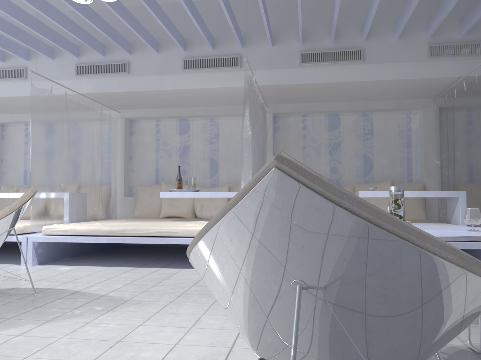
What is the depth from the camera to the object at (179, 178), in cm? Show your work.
Edges: (179, 165), (179, 189)
Physical size across the view ≈ 28.8 cm
Size in the image = 189 - 165 = 24 px
Focal length ≈ 420 px
Depth = focal length · physical size / size in the image = 420 · 28.8 / 24 = 504.0 cm
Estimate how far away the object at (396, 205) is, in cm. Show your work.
Edges: (399, 186), (399, 218)
Physical size across the view ≈ 14.6 cm
Size in the image = 218 - 186 = 32 px
Depth = focal length · physical size / size in the image = 420 · 14.6 / 32 = 191.6 cm
